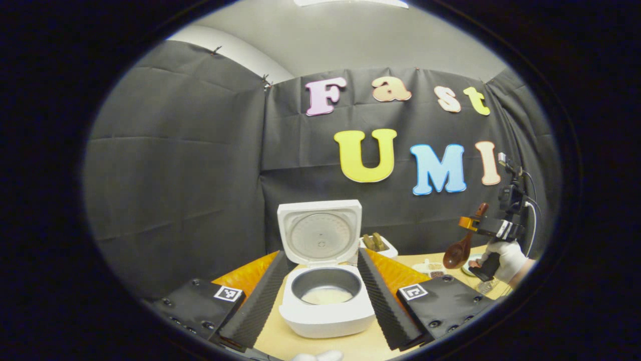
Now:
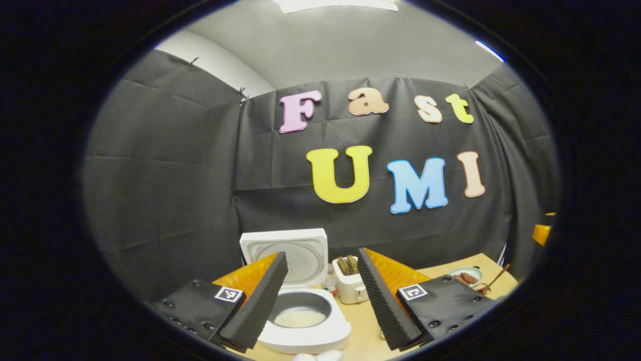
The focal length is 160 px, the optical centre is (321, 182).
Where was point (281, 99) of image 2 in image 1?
[307, 85]
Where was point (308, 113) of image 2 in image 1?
[334, 98]
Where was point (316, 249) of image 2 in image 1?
[350, 220]
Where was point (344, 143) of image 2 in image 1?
[370, 126]
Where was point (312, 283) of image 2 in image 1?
[341, 258]
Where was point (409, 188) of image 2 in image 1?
[431, 172]
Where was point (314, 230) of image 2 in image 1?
[349, 201]
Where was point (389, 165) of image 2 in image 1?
[412, 149]
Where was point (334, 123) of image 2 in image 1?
[360, 107]
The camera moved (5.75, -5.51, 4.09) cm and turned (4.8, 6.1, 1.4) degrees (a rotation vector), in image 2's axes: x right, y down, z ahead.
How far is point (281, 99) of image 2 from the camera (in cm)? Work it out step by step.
Same point in image 1: (307, 85)
Lens distortion: too large to triangulate
Depth by eye ≈ 102.1 cm
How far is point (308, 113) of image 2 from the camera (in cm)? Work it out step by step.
Same point in image 1: (334, 98)
Lens distortion: too large to triangulate
Depth by eye ≈ 97.3 cm
